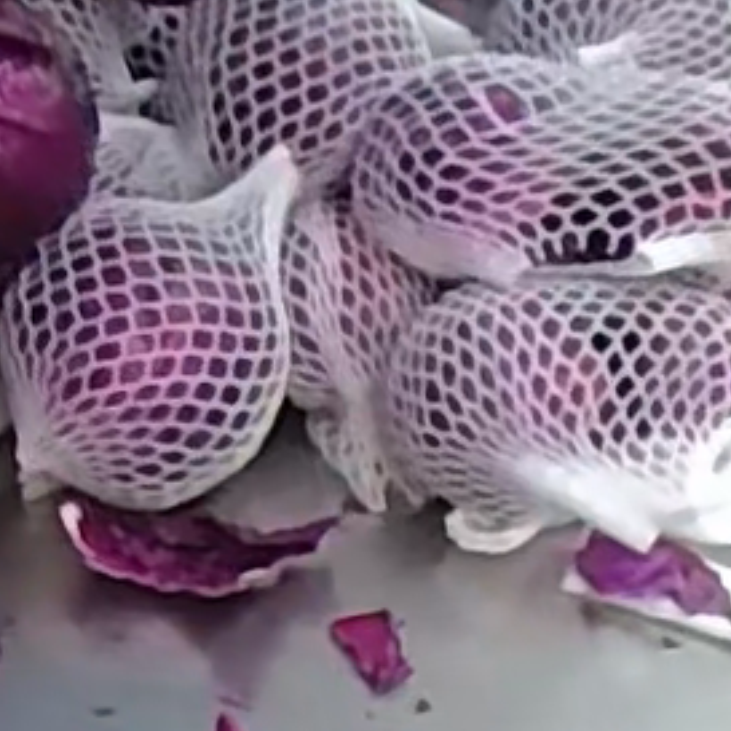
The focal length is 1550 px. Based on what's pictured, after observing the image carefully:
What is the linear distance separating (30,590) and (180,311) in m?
0.156

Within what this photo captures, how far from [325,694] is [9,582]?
17.6 cm

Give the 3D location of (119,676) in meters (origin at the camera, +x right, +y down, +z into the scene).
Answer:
(-0.111, 0.139, 0.684)

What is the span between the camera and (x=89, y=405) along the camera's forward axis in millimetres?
713

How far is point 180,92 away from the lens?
0.877m

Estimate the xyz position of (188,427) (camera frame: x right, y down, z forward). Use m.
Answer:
(-0.082, 0.029, 0.721)

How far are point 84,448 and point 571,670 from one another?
0.251 meters

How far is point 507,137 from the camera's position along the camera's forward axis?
787 mm

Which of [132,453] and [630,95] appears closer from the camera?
[132,453]

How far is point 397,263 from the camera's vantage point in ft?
2.669

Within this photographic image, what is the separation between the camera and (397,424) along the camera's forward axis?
2.586ft

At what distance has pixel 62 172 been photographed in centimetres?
73.0

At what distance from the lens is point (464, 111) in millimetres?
786

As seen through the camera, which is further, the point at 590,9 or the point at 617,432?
the point at 590,9

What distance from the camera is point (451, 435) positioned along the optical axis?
2.503ft

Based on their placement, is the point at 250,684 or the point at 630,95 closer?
the point at 250,684

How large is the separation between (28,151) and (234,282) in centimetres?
11.3

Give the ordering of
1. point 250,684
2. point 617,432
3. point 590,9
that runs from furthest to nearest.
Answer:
point 590,9, point 617,432, point 250,684

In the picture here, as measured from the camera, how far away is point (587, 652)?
0.740 m

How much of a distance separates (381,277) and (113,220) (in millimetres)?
158

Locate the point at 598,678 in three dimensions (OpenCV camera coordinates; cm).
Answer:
(10.9, 14.6, 72.0)

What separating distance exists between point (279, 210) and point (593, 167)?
15.8cm

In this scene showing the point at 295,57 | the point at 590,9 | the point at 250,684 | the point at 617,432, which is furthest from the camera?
the point at 590,9
